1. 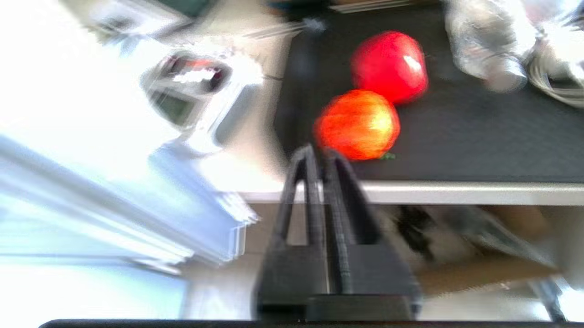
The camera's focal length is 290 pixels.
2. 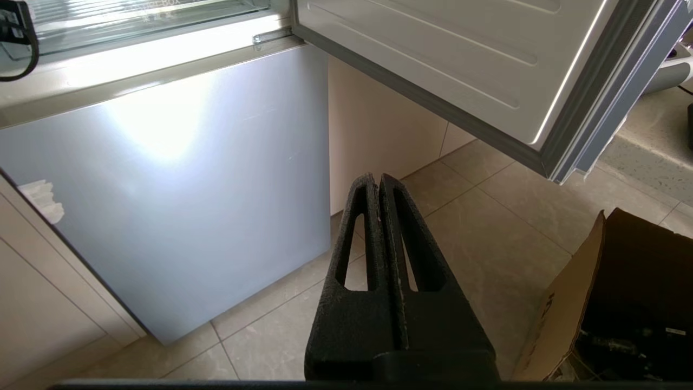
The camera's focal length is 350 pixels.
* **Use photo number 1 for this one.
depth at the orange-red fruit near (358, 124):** 31.9 cm
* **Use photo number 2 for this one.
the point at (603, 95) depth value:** 34.9 cm
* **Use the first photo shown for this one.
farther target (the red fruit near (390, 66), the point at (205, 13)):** The point at (205, 13)
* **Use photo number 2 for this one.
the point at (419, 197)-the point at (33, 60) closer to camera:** The point at (33, 60)
